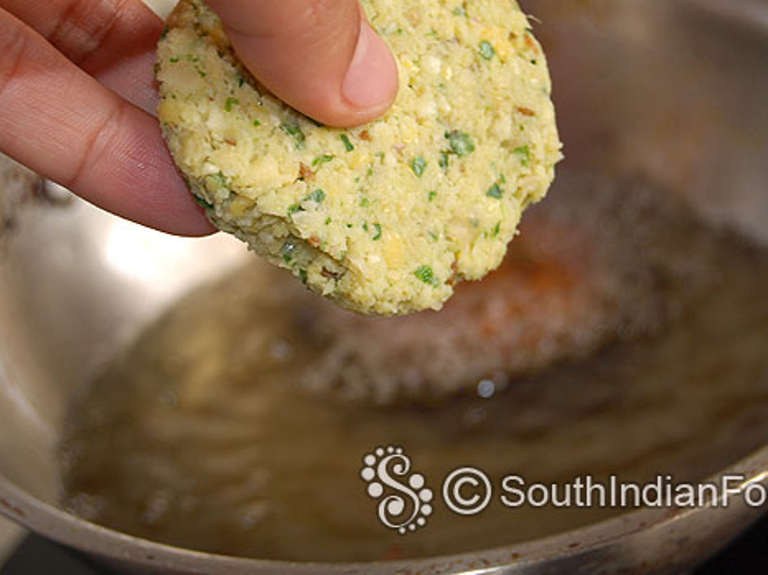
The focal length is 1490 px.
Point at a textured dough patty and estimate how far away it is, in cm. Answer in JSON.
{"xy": [391, 163], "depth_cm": 22.3}
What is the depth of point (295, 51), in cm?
19.9
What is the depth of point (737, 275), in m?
0.33
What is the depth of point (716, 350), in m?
0.31
